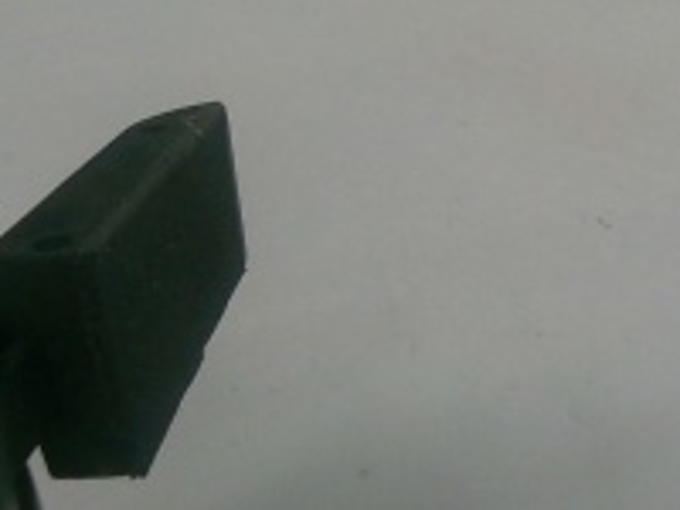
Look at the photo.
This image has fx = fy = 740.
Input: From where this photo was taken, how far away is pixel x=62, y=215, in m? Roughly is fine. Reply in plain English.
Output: In this image, the depth of pixel x=62, y=215 is roughly 0.08 m.
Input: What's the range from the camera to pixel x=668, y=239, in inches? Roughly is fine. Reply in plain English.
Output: The camera sees pixel x=668, y=239 at a depth of 7 in.
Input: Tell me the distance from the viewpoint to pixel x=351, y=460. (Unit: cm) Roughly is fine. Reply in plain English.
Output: Pixel x=351, y=460 has a depth from the camera of 15 cm.
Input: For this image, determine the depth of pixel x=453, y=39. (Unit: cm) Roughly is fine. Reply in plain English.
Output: The camera is separated from pixel x=453, y=39 by 26 cm.
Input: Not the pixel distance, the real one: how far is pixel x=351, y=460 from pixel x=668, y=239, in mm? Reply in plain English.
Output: The distance of pixel x=351, y=460 from pixel x=668, y=239 is about 103 mm.
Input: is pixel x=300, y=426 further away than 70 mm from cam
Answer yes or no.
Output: yes
